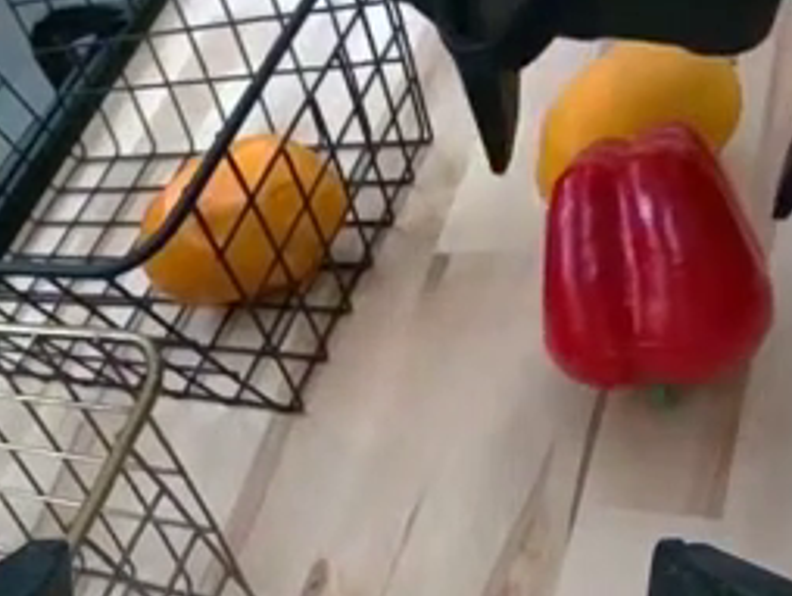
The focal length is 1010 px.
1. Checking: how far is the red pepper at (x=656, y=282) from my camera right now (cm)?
Looks like 30.1 cm.
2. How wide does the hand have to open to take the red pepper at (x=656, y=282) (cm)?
The red pepper at (x=656, y=282): about 6.1 cm.
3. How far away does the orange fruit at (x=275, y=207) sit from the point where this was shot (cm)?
41.1 cm from the camera.
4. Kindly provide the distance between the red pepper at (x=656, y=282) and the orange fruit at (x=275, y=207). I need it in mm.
164 mm or so.
